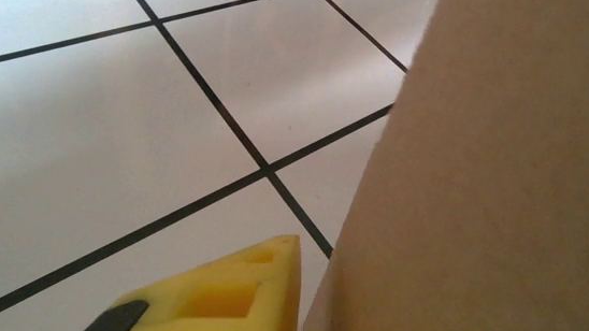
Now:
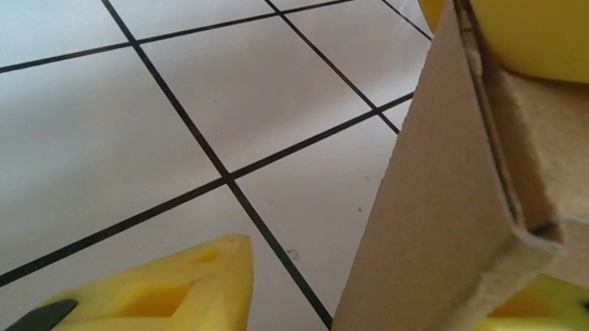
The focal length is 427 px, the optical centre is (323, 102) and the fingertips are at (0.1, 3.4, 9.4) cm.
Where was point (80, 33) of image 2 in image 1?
[98, 13]
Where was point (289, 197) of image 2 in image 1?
[337, 190]
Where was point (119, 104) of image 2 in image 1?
[145, 90]
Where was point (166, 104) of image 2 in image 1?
[195, 89]
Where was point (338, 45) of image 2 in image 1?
[378, 19]
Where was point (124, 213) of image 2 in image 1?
[161, 209]
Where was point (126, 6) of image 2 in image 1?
out of view
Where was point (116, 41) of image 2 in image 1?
[138, 20]
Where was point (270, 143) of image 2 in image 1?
[311, 129]
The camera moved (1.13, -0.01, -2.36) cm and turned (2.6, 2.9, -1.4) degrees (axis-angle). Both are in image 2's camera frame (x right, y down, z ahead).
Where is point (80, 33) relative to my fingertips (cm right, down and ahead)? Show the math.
In image 1: (98, 13)
Lens distortion: small
With the camera's turn undone = (98, 13) rotated by (-2.6, -2.9, 1.4) degrees = (74, 25)
Disparity in y = 25 - 33 = -8 px, too small to triangulate
Depth ≈ 22.5 cm
Right of the camera ≈ -13.0 cm
Down from the camera ≈ -3.7 cm
Offset = (right, down, depth) - fingertips = (-13.0, -3.7, 22.5) - (0.1, 3.4, 9.4) = (-13.1, -7.1, 13.1) cm
Would closing now pinch that exact spot? no
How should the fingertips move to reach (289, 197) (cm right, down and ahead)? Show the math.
In image 1: (337, 190)
Lens distortion: small
With the camera's turn undone = (337, 190) rotated by (-2.6, -2.9, 1.4) degrees = (313, 210)
Disparity in x = 313 - 289 = 24 px
Pixels from centre = 313 - 323 = -10 px
Depth = (focal length · move right - pixels from centre · move ahead) / disparity = (427 · 1.13 - (-10) · (-2.36)) / 24 = (482.51 - 23.6) / 24 = 458.91 / 24 = 19.1 cm
Right of the camera = (x - centre x) · depth / focal length = (289 - 323) · 19.1 / 427 = -1.5 cm
Down from the camera = (y - centre y) · depth / focal length = (197 - 102) · 19.1 / 427 = 4.2 cm
Offset = (right, down, depth) - fingertips = (-1.5, 4.2, 19.1) - (0.1, 3.4, 9.4) = (-1.6, 0.8, 9.7) cm
Would closing now pinch that exact spot? no
